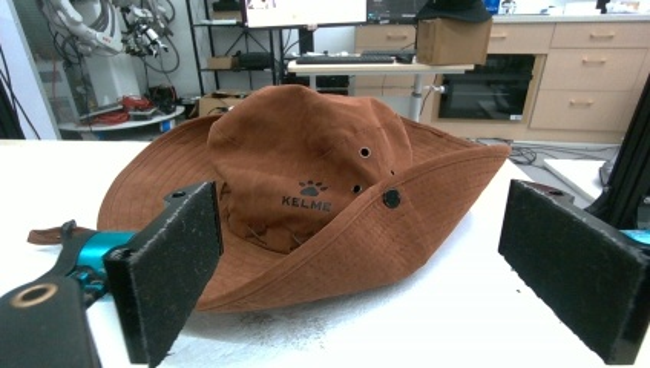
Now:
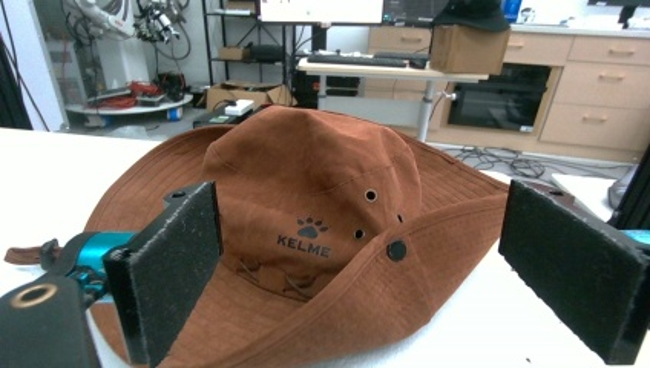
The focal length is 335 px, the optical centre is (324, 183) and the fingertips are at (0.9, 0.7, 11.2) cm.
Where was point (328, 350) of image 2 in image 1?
[336, 281]
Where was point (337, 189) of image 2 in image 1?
[333, 150]
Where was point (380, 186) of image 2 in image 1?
[373, 144]
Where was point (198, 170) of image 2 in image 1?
[201, 157]
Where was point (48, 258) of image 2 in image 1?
[69, 237]
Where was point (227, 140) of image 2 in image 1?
[228, 118]
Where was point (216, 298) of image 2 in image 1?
[229, 260]
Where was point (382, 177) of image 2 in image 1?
[374, 136]
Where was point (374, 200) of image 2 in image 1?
[368, 156]
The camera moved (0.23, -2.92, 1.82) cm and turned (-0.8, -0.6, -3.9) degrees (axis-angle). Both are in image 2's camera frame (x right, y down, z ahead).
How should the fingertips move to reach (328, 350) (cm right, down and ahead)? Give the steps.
In image 1: (336, 281)
Lens distortion: small
With the camera's turn undone = (336, 281) rotated by (0.8, 0.6, 3.9) degrees = (333, 277)
Shift in y = 277 - 350 = -73 px
Pixels from centre = 277 - 183 = 94 px
Depth = (focal length * move down - pixels from centre * move ahead) / shift = (335 * (-2.92) - 94 * 1.82) / (-73) = (-978.2 - 171.08) / (-73) = -1149.28 / (-73) = 15.7 cm
Right of the camera = (x - centre x) * depth / focal length = (328 - 324) * 15.7 / 335 = 0.2 cm
Down from the camera = (y - centre y) * depth / focal length = (350 - 183) * 15.7 / 335 = 7.8 cm
Offset = (right, down, depth) - fingertips = (0.2, 7.8, 15.7) - (0.9, 0.7, 11.2) = (-0.7, 7.1, 4.5) cm
Between the fingers? no
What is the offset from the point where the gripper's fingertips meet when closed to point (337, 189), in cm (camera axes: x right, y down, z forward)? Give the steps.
In image 1: (333, 150)
Lens distortion: small
With the camera's turn undone = (333, 150) rotated by (0.8, 0.6, 3.9) degrees = (339, 146)
Shift in y = 146 - 189 = -43 px
Pixels from centre = 146 - 183 = -37 px
Depth = (focal length * move down - pixels from centre * move ahead) / shift = (335 * (-2.92) - (-37) * 1.82) / (-43) = (-978.2 - (-67.34)) / (-43) = -910.86 / (-43) = 21.2 cm
Right of the camera = (x - centre x) * depth / focal length = (337 - 324) * 21.2 / 335 = 0.8 cm
Down from the camera = (y - centre y) * depth / focal length = (189 - 183) * 21.2 / 335 = 0.4 cm
Offset = (right, down, depth) - fingertips = (0.8, 0.4, 21.2) - (0.9, 0.7, 11.2) = (-0.1, -0.3, 10.0) cm
Between the fingers? no
